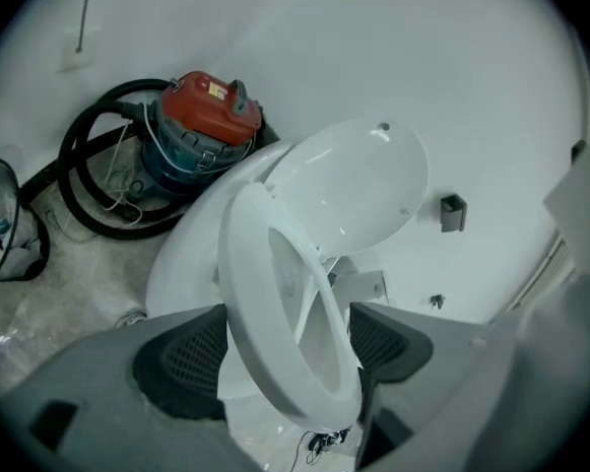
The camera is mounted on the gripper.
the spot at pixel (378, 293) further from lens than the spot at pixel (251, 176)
yes

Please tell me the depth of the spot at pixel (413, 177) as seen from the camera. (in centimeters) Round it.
approximately 34 centimetres

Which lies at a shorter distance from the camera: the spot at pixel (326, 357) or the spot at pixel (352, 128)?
the spot at pixel (352, 128)

